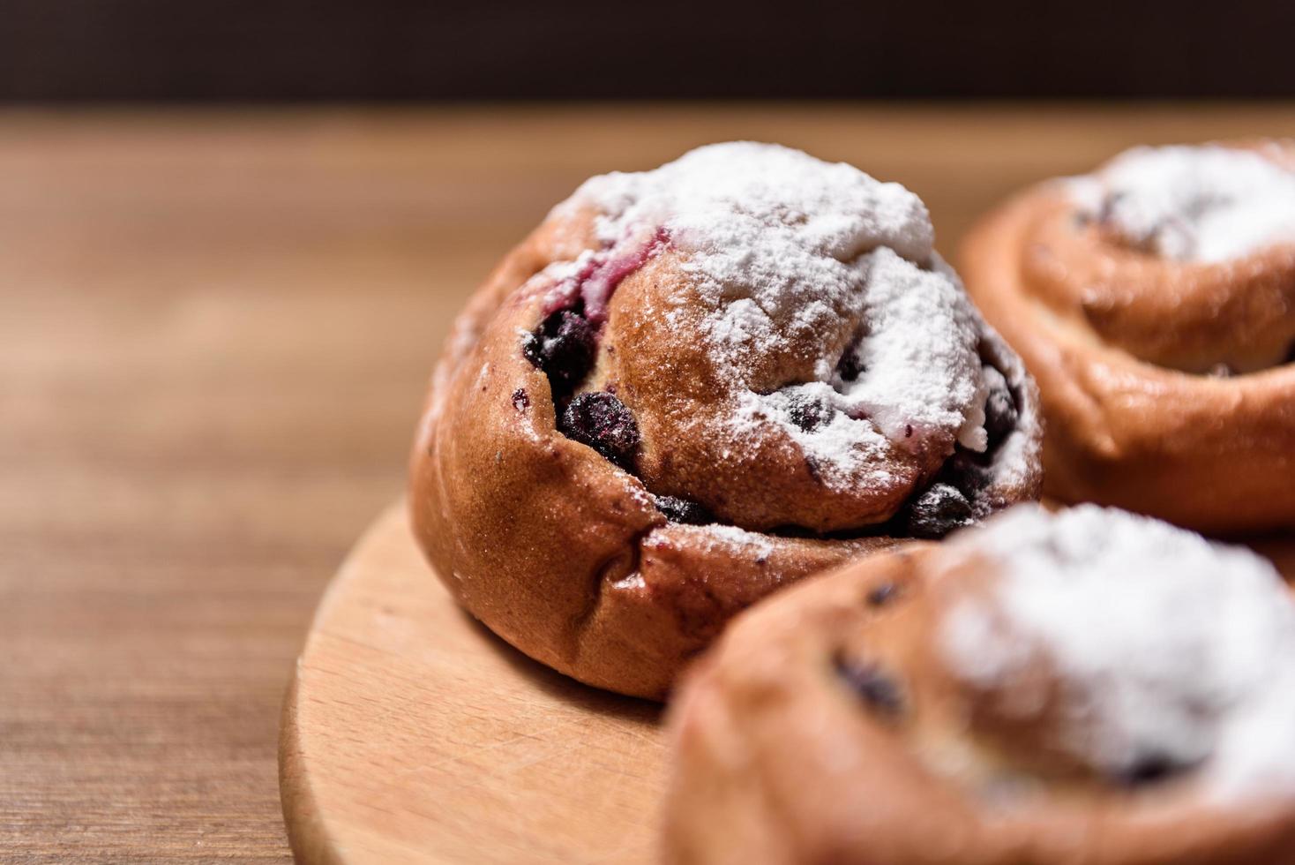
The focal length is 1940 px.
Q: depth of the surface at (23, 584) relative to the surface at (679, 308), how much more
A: 0.087 meters.
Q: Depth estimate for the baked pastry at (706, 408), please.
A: 0.276 meters.
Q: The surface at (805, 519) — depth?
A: 0.277 meters.
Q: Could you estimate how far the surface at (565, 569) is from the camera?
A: 0.279 meters.
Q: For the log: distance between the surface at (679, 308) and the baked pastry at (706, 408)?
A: 0.015 meters.
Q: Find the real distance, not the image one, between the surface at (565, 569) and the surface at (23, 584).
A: 0.136 meters.
